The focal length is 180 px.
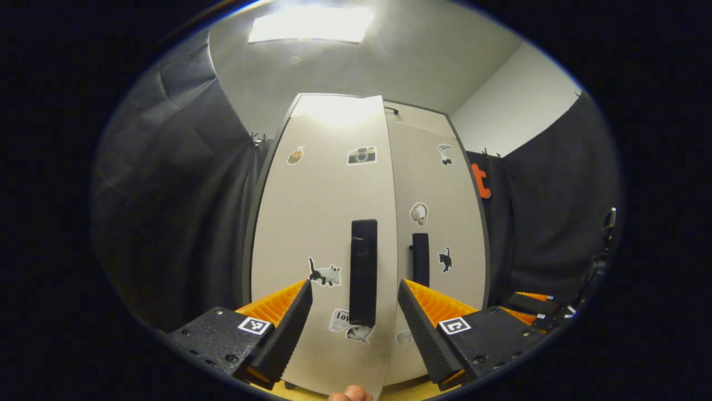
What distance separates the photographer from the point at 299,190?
0.858 ft

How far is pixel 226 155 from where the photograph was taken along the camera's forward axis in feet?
2.175

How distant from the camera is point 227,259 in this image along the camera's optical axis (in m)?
0.635

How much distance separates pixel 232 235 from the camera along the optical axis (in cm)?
71.1

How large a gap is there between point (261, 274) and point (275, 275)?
2.2 centimetres

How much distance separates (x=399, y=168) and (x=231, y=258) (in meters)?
0.869

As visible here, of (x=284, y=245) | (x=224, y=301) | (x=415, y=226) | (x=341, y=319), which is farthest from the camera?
(x=224, y=301)

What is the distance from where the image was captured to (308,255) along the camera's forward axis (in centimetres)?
21.5

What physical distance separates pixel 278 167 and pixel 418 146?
303 millimetres

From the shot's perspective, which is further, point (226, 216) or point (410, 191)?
point (226, 216)

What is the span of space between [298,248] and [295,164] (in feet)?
0.528

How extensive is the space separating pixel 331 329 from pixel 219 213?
0.758 m

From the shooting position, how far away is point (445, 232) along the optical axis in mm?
289

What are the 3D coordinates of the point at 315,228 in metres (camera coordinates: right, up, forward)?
(-0.054, -0.042, 0.231)

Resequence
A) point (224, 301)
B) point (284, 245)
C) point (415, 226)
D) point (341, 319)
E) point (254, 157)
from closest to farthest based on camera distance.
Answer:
1. point (341, 319)
2. point (284, 245)
3. point (415, 226)
4. point (224, 301)
5. point (254, 157)

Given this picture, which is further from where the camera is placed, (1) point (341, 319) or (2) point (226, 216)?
(2) point (226, 216)

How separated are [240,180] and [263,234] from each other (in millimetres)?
773

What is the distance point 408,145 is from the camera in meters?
0.371

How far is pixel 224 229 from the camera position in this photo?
654 millimetres

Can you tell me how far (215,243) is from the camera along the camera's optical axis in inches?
22.65

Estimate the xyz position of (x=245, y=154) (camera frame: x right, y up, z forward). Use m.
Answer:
(-0.624, 0.298, 0.831)

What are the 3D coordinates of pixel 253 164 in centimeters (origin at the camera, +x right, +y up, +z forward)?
(-61.1, 25.2, 92.1)

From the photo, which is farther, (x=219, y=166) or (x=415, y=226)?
(x=219, y=166)
